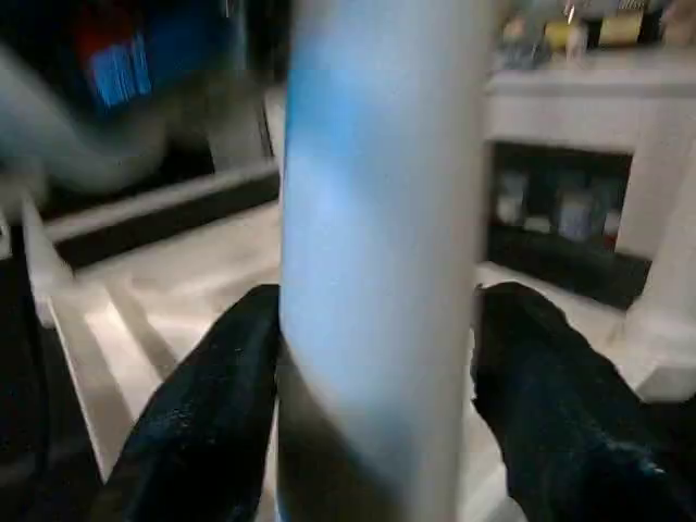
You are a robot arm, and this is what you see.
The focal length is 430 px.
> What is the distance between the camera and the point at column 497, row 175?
74.9 centimeters
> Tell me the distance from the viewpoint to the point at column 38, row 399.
37.6 centimeters
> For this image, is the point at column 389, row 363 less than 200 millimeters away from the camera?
yep
